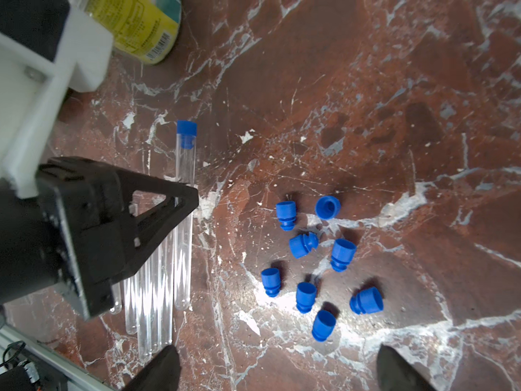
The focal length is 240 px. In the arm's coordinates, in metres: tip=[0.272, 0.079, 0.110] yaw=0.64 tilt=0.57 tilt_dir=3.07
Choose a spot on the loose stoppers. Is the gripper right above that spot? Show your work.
Loose stoppers: at (302, 245)
Spot straight below the gripper: (335, 273)
Error right in the image ≈ -0.022 m
Error up in the image ≈ 0.022 m
Image right, in the arm's axes = (cos(yaw), sin(yaw)) = (cos(0.64), sin(0.64)) = (0.802, 0.597)
Image up, in the arm's axes = (-sin(yaw), cos(yaw)) = (-0.597, 0.802)
Move = error right · image right + error up · image up = -0.022 · (0.802, 0.597) + 0.022 · (-0.597, 0.802) = (-0.031, 0.005) m
New position = tip + move = (0.272, 0.079) + (-0.031, 0.005) = (0.241, 0.084) m
Distance to move = √((-0.031)² + 0.005²) = 0.031 m
Lined up (within 0.02 m)? 0.031 ≥ 0.02, so no
